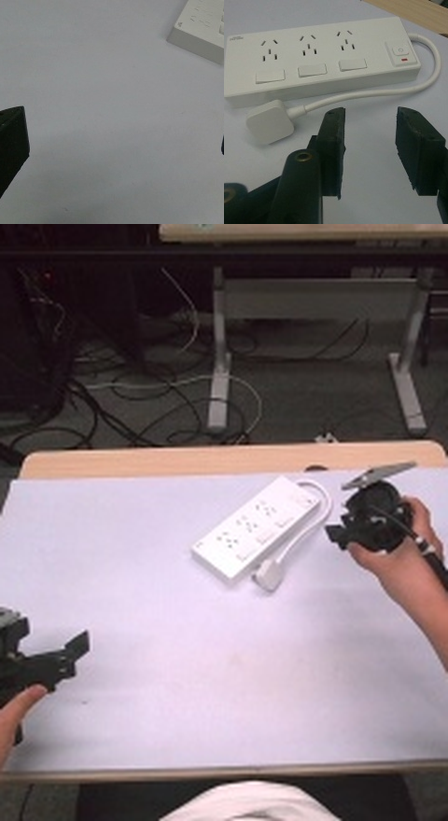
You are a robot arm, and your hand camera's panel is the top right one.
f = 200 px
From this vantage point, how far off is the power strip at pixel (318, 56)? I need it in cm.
22.9 cm
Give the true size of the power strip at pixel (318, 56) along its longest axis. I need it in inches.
8.4 in
